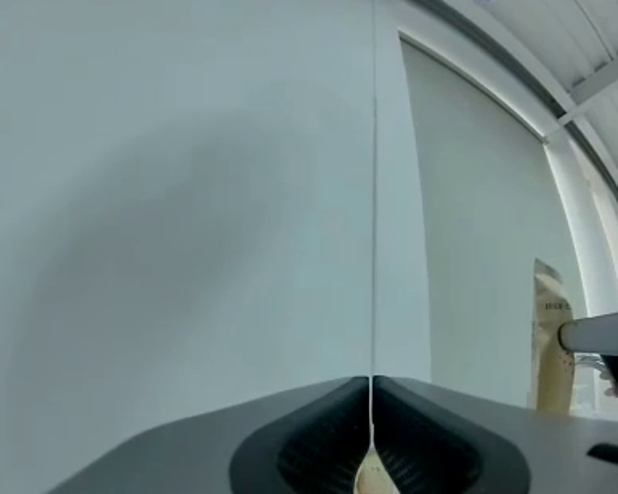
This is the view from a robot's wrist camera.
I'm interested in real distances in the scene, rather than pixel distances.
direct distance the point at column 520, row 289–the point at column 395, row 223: 712mm
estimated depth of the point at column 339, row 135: 402mm
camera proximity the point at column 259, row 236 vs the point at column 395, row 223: the point at column 259, row 236
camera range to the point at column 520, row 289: 654mm
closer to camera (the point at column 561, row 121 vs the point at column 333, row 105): the point at column 333, row 105
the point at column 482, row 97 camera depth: 1138mm
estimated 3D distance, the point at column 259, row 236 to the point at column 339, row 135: 230mm
